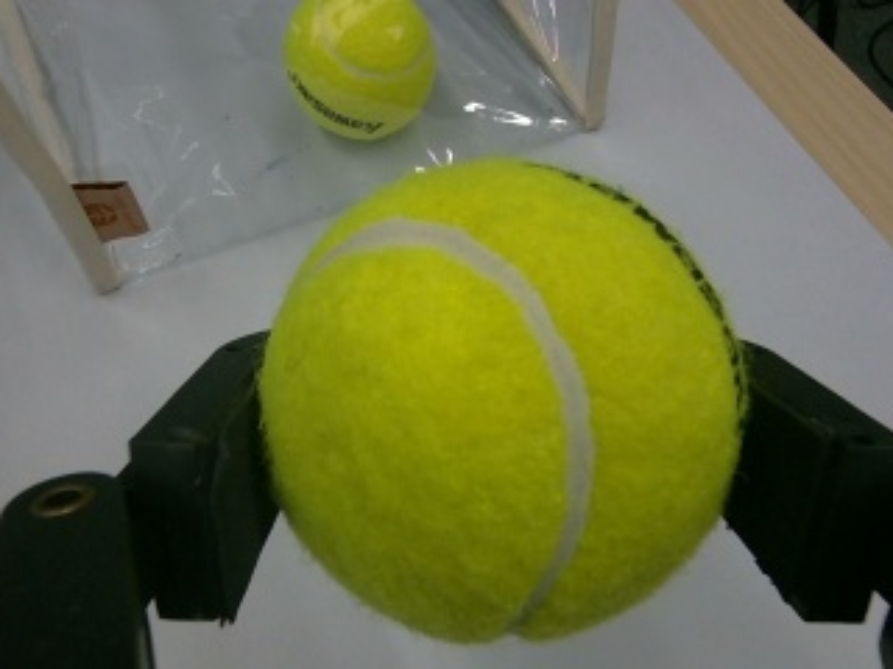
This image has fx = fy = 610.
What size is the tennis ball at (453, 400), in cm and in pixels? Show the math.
Physical span ≈ 6.0 cm
Opposite edges: (260, 400), (746, 400)
Span in pixels = 746 − 260 = 486 px
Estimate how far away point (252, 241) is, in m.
0.267
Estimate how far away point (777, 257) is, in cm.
28.7
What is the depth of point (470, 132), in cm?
30.4
